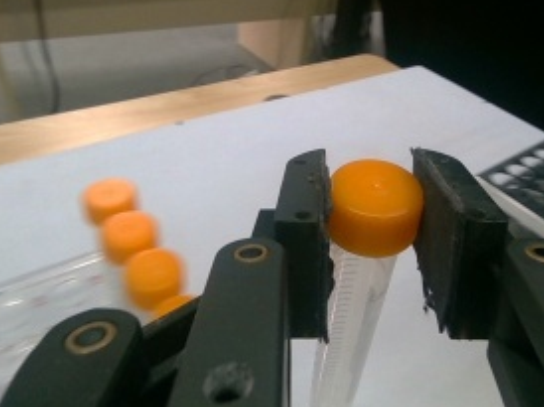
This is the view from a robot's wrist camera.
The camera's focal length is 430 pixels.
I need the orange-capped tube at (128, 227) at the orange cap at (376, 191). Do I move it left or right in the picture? right
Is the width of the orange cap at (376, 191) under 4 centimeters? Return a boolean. true
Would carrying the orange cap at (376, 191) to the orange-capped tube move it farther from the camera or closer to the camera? farther
